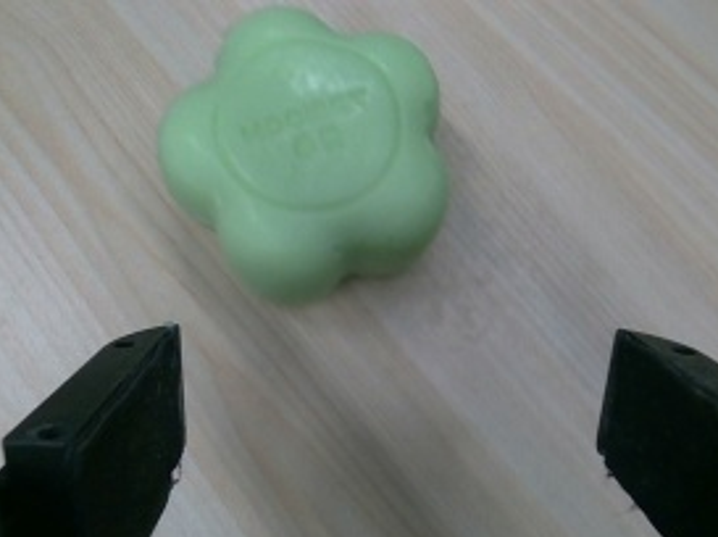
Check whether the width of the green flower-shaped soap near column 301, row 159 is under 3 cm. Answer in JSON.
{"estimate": false}
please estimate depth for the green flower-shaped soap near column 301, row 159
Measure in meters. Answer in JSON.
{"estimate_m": 0.116}
